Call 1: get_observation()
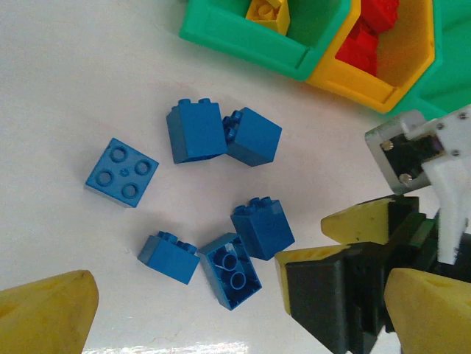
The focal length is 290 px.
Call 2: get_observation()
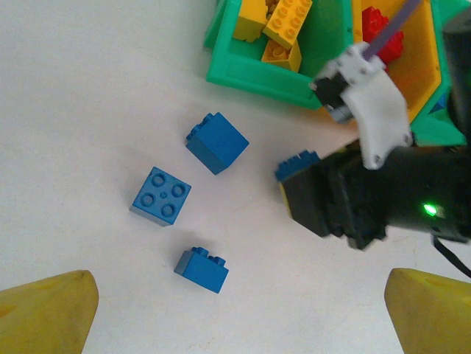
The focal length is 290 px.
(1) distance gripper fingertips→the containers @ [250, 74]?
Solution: The fingertips are 20.8 cm from the containers @ [250, 74].
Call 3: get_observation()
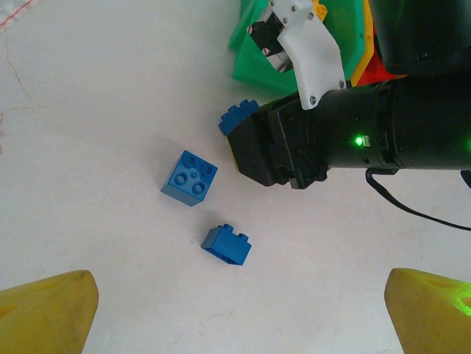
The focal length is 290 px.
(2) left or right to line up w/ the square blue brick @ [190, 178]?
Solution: Left, that's it.
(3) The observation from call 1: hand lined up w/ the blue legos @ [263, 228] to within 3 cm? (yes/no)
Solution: No
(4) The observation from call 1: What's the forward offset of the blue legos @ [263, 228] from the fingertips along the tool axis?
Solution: 11.5 cm more.
